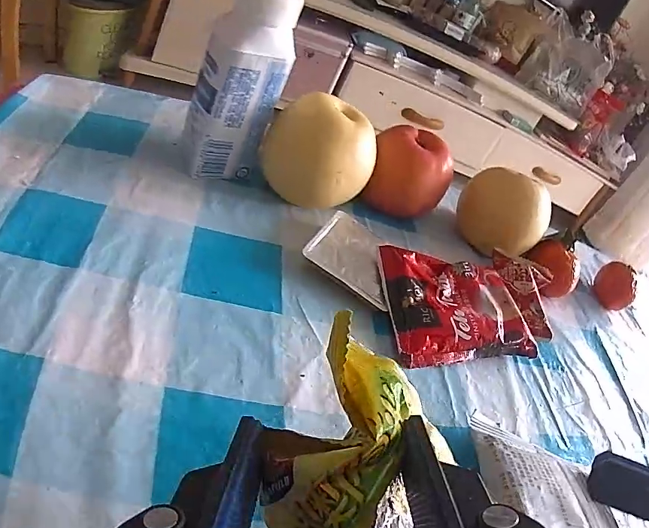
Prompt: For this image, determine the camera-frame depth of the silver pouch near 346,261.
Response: 287 mm.

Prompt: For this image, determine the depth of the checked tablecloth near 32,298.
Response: 190 mm.

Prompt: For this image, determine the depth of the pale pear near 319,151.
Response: 289 mm.

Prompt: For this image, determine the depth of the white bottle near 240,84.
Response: 264 mm.

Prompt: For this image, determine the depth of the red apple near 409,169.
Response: 333 mm.

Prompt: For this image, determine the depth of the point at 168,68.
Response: 1221 mm.

